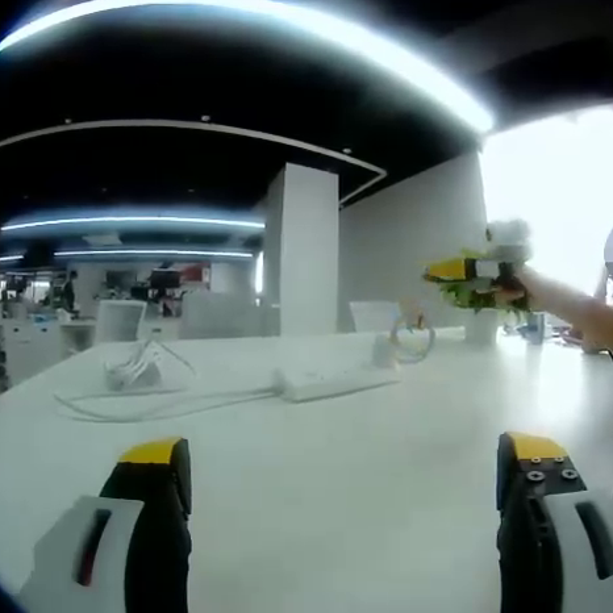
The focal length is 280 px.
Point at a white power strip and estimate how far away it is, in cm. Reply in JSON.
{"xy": [296, 386], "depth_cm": 35.2}
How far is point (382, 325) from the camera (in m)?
1.74
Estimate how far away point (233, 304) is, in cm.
124.8
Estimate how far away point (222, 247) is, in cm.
469.5
